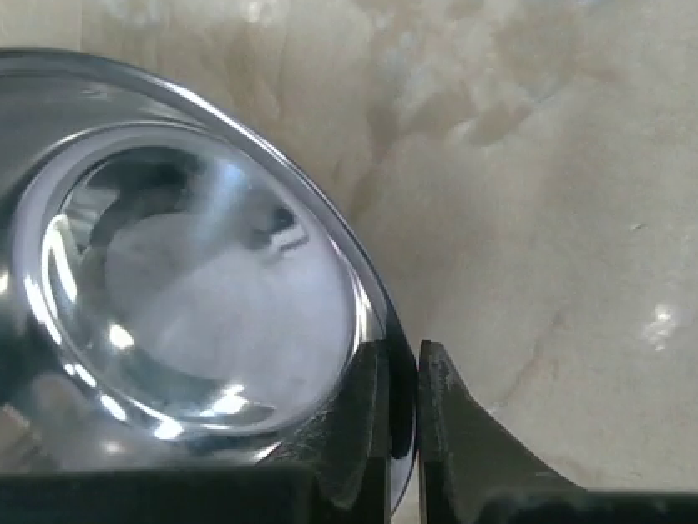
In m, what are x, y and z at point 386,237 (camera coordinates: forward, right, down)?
(0.165, 0.010, -0.006)

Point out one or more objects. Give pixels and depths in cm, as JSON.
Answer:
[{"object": "steel bowl", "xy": [151, 269], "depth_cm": 17.8}]

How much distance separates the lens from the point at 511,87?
0.476 ft

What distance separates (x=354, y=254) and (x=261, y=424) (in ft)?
0.264

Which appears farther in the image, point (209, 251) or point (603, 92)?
point (209, 251)

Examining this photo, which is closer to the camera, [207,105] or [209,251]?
[207,105]

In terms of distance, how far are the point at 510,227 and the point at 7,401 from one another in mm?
137

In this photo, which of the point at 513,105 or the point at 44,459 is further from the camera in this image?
the point at 44,459

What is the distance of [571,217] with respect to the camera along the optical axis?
0.503 feet

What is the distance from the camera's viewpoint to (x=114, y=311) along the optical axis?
7.26 inches

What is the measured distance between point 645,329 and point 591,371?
0.059 ft

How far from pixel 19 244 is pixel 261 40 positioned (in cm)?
8.0

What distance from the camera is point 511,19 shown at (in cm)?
14.0

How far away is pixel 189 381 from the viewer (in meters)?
0.188

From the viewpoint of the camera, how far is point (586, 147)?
14.6cm

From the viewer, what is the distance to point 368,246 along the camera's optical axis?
16.7cm

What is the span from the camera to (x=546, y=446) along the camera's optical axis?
179mm

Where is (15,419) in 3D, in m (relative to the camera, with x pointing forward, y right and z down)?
(0.178, -0.087, 0.041)
